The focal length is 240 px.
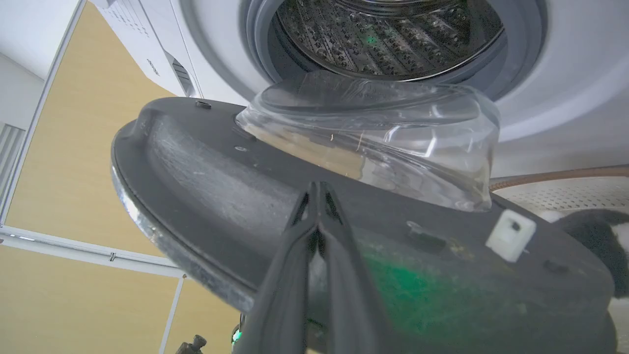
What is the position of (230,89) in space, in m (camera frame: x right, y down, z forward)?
(-0.144, -0.148, 0.412)

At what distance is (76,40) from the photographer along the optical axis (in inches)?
36.44

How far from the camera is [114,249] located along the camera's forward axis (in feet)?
3.312

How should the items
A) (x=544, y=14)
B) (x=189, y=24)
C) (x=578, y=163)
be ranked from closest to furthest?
(x=544, y=14) → (x=189, y=24) → (x=578, y=163)

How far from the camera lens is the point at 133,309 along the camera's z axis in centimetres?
103.2

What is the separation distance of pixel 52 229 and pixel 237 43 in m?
1.226

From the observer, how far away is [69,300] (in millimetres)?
946

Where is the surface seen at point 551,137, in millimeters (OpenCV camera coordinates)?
(349, -56, 343)

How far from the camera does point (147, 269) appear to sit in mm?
1053

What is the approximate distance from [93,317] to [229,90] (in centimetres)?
122.8

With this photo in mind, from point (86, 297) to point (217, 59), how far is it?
1.239 m

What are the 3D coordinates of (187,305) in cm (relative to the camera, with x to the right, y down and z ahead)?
(-58.5, 60.2, 109.3)

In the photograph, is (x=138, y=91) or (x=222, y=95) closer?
(x=222, y=95)

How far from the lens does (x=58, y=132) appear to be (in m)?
0.935

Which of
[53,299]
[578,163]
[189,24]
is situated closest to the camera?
[189,24]

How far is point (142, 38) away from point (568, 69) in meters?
0.520

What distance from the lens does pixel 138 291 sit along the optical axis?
3.419 feet

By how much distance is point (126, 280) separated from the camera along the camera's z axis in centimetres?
102.6

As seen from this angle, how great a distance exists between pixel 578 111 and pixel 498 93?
0.107 meters

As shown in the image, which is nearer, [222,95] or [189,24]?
[189,24]

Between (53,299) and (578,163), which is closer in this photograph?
(578,163)

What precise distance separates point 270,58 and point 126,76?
975 mm

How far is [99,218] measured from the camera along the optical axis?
3.253 feet
